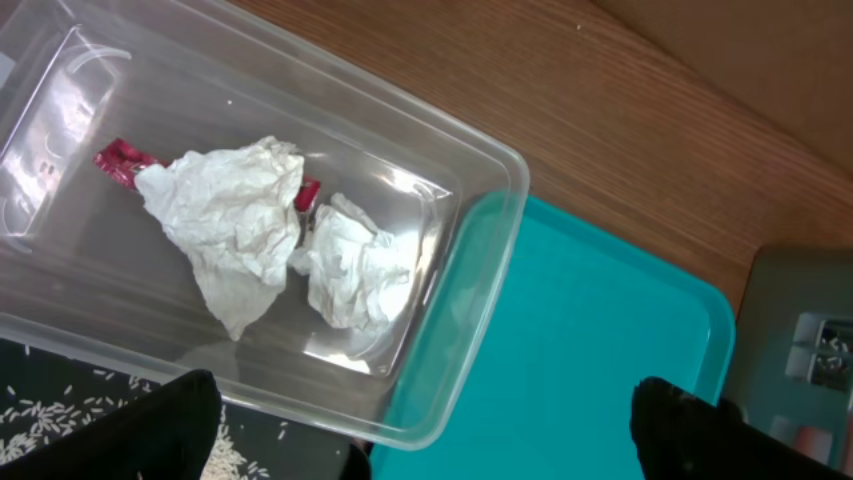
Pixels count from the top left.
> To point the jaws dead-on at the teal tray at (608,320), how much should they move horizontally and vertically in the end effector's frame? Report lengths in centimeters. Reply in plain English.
The gripper should go 16.8 centimetres right and 17.1 centimetres down.
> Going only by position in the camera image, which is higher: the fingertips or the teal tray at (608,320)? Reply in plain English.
In the camera image, the teal tray at (608,320) appears higher than the fingertips.
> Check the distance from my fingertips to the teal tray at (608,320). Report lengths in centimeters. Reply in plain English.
About 35.1 centimetres from the teal tray.
